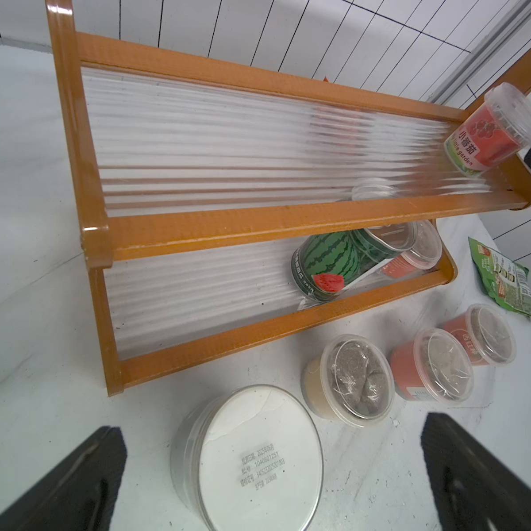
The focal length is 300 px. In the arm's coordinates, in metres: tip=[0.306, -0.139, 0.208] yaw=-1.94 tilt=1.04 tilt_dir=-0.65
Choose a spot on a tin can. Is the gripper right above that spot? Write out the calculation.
Tin can: pixel (331, 260)
Where the gripper would land: (159, 440)
Error right in the picture ≈ 0.130 m
Error up in the picture ≈ 0.145 m
Picture right, in the arm's axes = (cos(yaw), sin(yaw)) = (cos(-1.94), sin(-1.94)) = (-0.361, -0.933)
Picture up, in the arm's axes = (-sin(yaw), cos(yaw)) = (0.933, -0.361)
Move = error right * picture right + error up * picture up = 0.130 * (-0.361, -0.933) + 0.145 * (0.933, -0.361) = (0.088, -0.174) m
New position = tip + move = (0.306, -0.139) + (0.088, -0.174) = (0.394, -0.313) m
Distance to move = sqrt(0.088^2 + (-0.174)^2) = 0.195 m
Lined up (within 0.02 m)? 0.195 >= 0.02, so no
